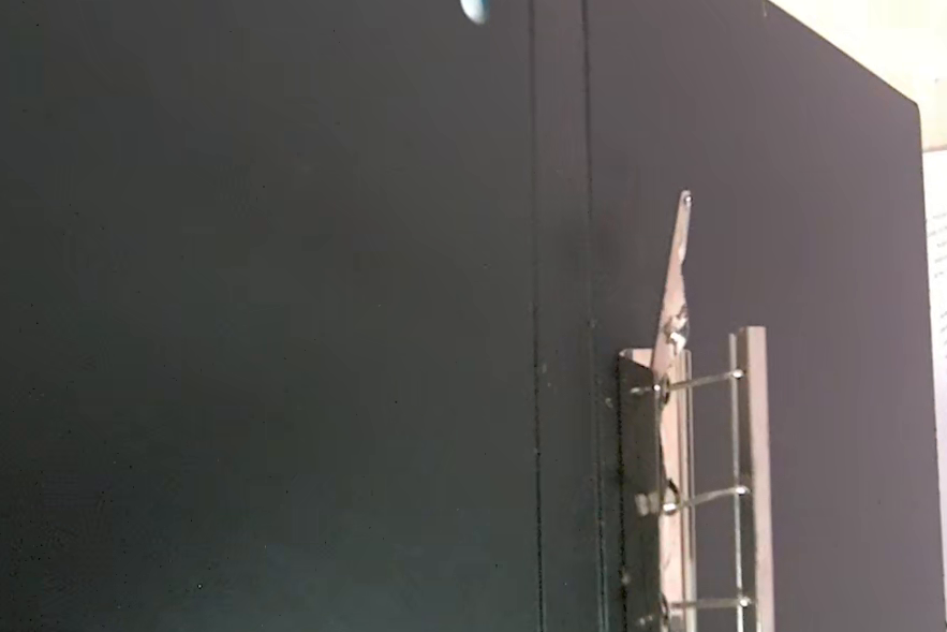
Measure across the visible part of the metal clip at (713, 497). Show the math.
True size ≈ 3.3 cm
Edges: (627, 501), (770, 496)
Apparent size = √((770 − 627)² + (501 − 496)²) = 143 px
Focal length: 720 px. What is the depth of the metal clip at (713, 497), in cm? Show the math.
Depth = focal length × true size ÷ apparent size = 720 × 3.3 ÷ 143 = 16.6 cm
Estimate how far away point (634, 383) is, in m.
0.170
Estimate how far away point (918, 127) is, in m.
0.339
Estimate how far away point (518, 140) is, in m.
0.150
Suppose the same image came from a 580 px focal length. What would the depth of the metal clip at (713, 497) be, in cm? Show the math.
Depth = focal length × true size ÷ apparent size = 580 × 3.3 ÷ 143 = 13.4 cm
